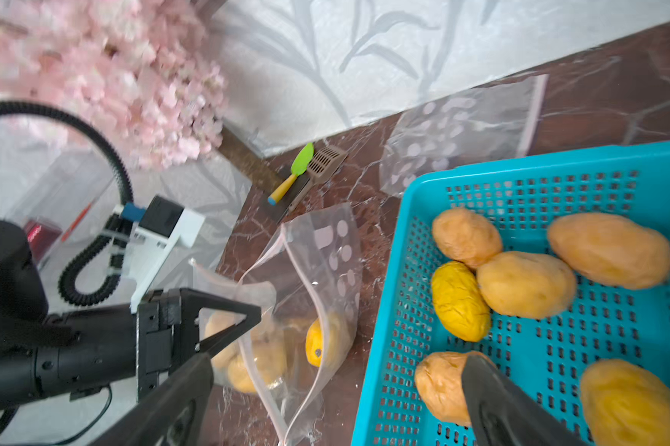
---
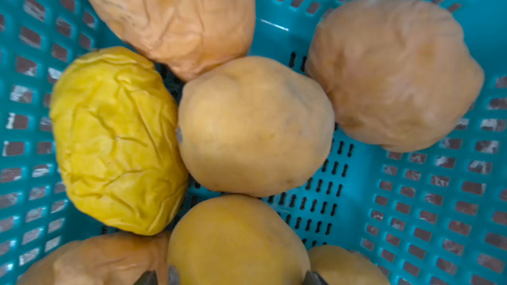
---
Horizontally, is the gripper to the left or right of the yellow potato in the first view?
left
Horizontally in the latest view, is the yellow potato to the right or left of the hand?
left
